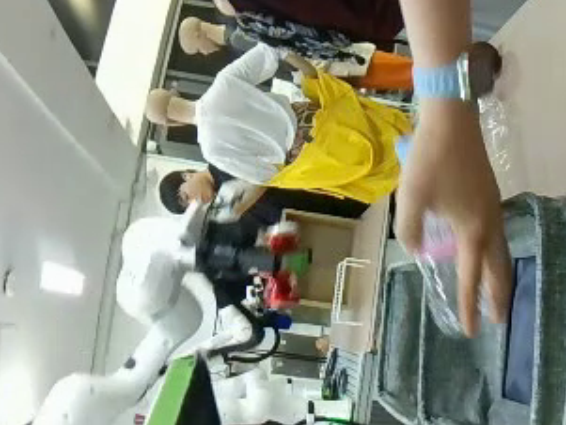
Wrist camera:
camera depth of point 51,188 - 4.21 meters.
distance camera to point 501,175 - 0.86 meters.
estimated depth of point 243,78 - 2.68 meters.
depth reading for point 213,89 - 2.71 meters.
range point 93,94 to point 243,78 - 2.50 meters.
